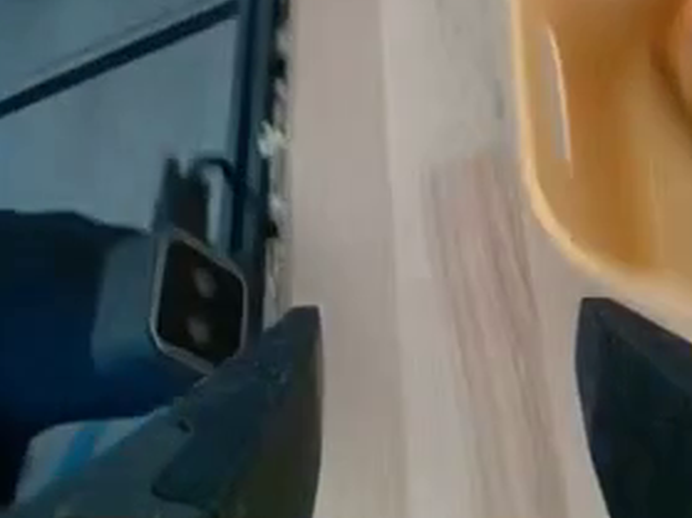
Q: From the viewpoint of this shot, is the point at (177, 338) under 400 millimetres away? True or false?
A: true
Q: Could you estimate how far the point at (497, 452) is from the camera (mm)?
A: ~235 millimetres
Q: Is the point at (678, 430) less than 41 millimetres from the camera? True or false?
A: false
